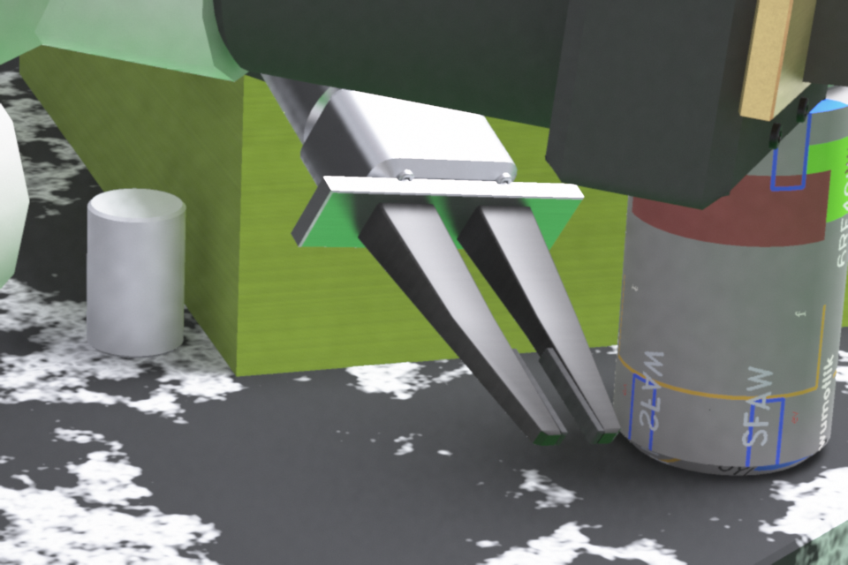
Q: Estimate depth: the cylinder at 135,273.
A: 111.9 cm
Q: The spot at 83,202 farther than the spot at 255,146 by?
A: 20.6 cm
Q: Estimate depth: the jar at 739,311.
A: 102.7 cm
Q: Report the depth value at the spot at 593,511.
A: 102.1 cm
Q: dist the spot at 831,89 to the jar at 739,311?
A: 8.1 cm
